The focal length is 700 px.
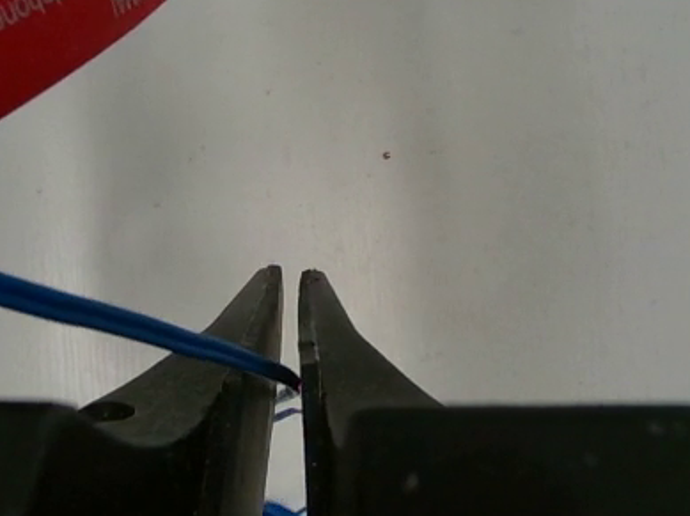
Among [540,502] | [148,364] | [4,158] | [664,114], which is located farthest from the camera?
[664,114]

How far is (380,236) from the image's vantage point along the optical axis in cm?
39.1

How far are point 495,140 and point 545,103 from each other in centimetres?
3.7

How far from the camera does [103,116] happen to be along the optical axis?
0.382 m

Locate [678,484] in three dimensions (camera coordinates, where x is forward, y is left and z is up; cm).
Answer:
(3.5, -1.6, -1.1)

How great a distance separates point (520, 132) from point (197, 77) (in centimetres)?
18.7

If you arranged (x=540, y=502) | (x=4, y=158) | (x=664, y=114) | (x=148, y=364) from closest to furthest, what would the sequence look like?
1. (x=540, y=502)
2. (x=148, y=364)
3. (x=4, y=158)
4. (x=664, y=114)

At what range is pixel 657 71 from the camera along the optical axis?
40.5cm

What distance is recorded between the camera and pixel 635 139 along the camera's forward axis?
1.321ft

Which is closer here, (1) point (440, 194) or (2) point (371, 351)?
(2) point (371, 351)

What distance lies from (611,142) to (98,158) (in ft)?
0.960

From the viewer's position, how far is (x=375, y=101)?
39.3 cm

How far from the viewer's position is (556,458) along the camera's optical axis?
0.035 metres

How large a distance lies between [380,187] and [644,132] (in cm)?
15.8

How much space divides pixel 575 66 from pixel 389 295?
0.172m

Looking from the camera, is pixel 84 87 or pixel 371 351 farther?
pixel 84 87

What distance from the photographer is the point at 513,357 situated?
0.394 meters

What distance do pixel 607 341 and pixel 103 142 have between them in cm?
30.4

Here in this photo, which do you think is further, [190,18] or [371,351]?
[190,18]

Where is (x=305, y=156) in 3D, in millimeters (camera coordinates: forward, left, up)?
(390, 22, 57)

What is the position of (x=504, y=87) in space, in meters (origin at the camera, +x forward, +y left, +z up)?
(0.398, -0.092, 0.099)

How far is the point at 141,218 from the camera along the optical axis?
0.382 metres

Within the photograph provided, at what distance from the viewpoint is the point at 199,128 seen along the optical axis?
386 mm
